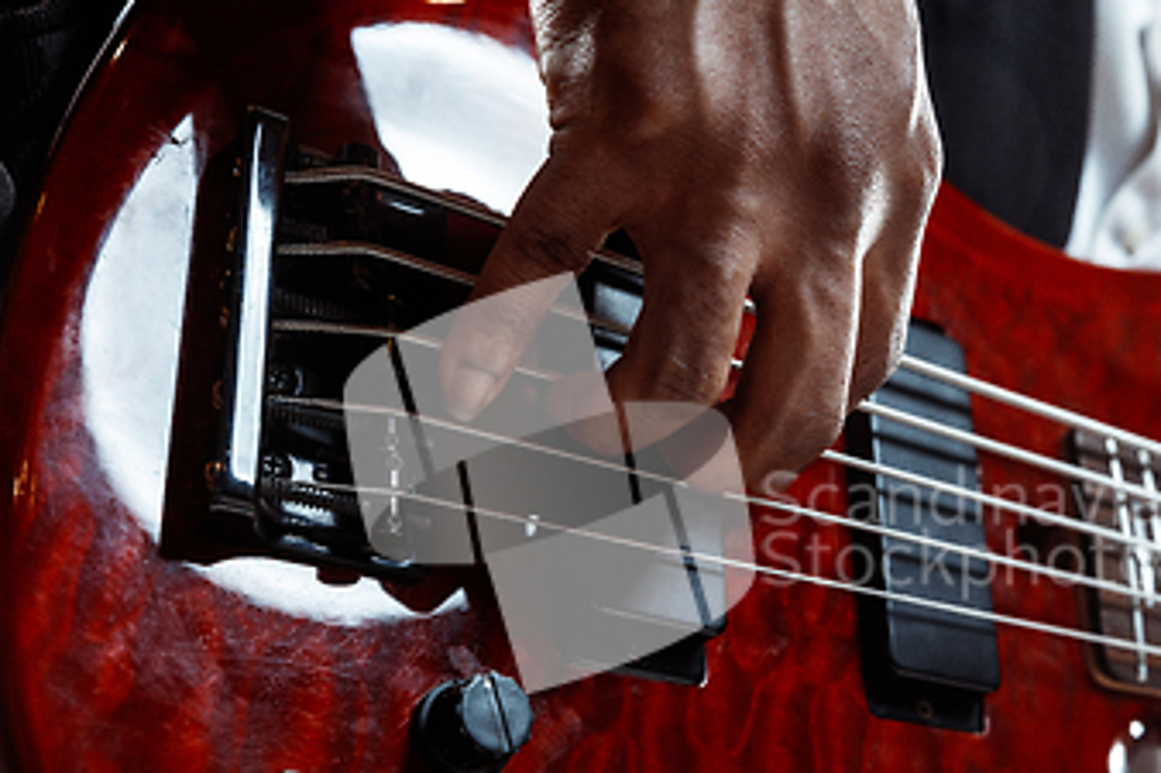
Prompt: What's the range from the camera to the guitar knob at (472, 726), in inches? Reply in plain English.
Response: Looking through the camera, the guitar knob at (472, 726) is about 12.9 inches away.

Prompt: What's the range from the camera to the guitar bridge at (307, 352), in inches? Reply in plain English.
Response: Looking through the camera, the guitar bridge at (307, 352) is about 13.4 inches away.

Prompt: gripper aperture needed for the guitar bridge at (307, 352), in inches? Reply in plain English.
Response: The guitar bridge at (307, 352) measures 3.9 inches across.

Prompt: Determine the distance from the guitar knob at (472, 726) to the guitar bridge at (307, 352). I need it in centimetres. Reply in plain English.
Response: The 3D distance between the guitar knob at (472, 726) and the guitar bridge at (307, 352) comes to 8.1 centimetres.

